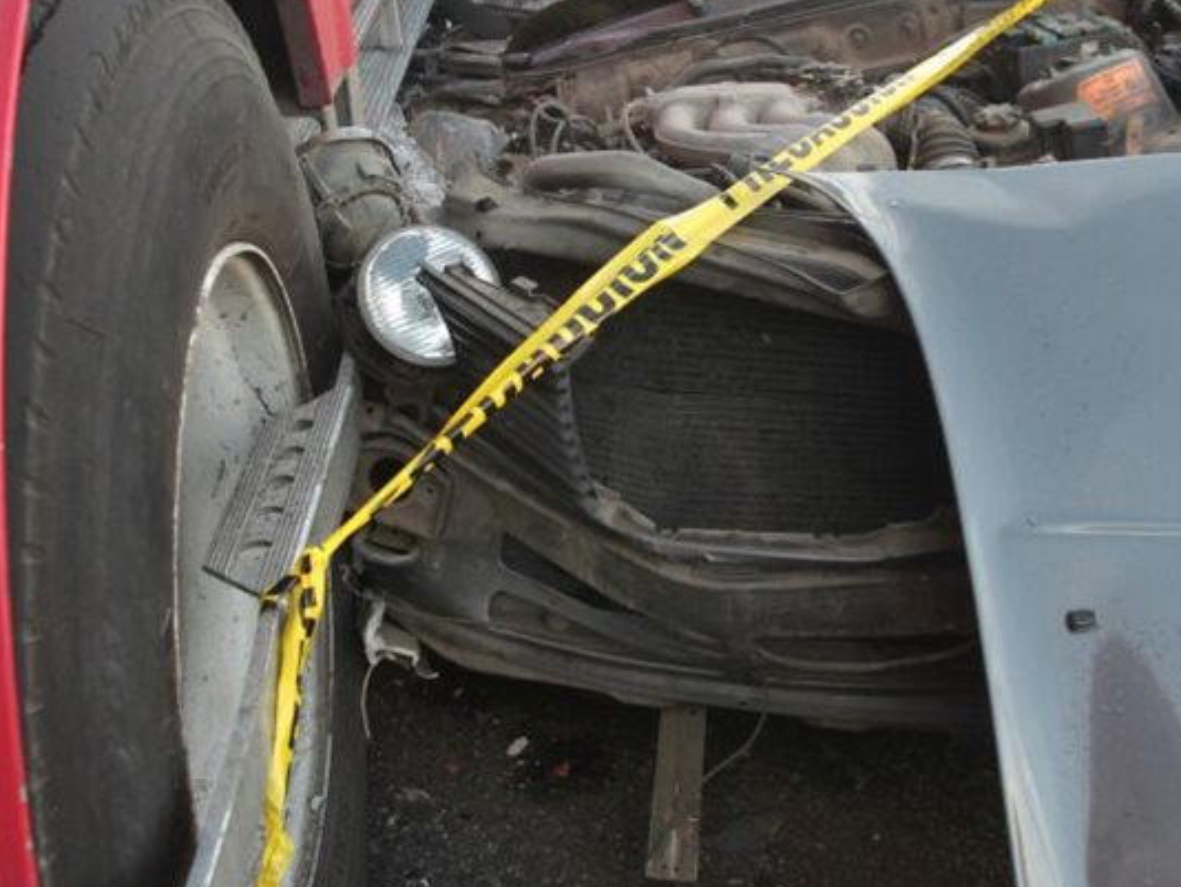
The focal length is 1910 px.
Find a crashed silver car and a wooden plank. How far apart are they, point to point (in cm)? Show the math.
Crashed silver car: at (680, 71), depth ≈ 312.6 cm
Wooden plank: at (675, 795), depth ≈ 228.8 cm
Offset in the image plane ≈ 96.1 cm
Depth offset = 312.6 - 228.8 = 83.8 cm
Distance = √(offset in the image plane² + depth offset²) = √(96.1² + 83.8²) = 127.5 cm
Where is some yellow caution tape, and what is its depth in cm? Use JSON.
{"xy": [509, 388], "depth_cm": 198.6}
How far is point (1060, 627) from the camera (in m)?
1.549
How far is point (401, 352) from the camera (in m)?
2.070
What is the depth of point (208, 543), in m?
1.823
